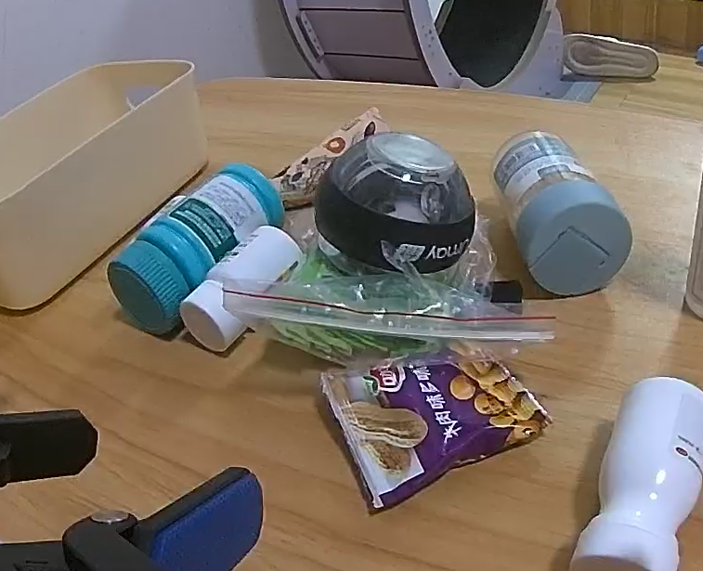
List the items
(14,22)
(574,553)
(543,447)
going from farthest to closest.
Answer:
(14,22), (543,447), (574,553)

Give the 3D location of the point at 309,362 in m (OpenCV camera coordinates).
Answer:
(-0.018, 0.033, 0.300)

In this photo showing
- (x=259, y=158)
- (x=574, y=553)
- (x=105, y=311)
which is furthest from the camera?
(x=259, y=158)

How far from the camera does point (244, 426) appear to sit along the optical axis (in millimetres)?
278

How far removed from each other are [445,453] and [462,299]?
57 mm

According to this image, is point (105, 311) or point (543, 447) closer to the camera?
point (543, 447)

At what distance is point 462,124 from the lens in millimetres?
458

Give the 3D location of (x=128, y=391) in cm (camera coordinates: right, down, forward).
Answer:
(-10.4, 4.7, 30.7)

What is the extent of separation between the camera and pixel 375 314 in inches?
9.71

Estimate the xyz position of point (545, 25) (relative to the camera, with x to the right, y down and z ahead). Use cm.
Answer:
(46.0, -65.2, 159.2)

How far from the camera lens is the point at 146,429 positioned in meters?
0.287

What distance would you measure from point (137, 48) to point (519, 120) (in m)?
0.874

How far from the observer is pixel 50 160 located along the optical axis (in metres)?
0.497

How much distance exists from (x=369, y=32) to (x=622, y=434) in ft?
3.576

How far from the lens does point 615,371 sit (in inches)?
10.38

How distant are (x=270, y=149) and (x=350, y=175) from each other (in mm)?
200

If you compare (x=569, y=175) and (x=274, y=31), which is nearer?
(x=569, y=175)

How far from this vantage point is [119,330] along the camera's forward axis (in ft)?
1.132

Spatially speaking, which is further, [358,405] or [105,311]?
[105,311]

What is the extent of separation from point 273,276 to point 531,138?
143mm

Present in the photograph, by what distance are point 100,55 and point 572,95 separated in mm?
1143

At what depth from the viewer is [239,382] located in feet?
0.983

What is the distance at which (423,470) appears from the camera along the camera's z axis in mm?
232
